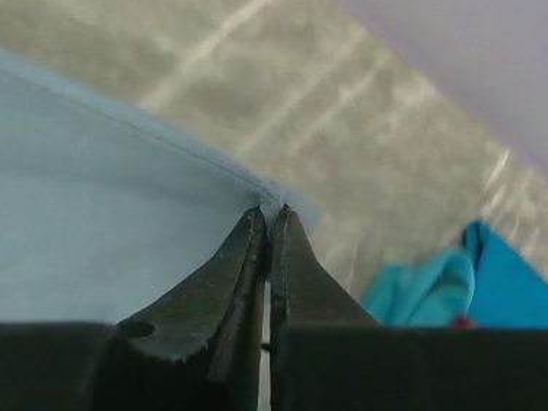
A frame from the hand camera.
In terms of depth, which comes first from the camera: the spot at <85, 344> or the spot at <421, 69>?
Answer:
the spot at <85, 344>
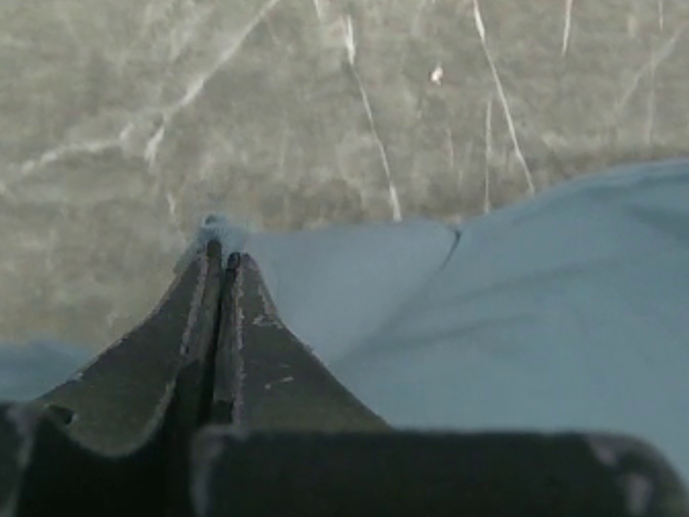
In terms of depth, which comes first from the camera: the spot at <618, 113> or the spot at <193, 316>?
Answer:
the spot at <193, 316>
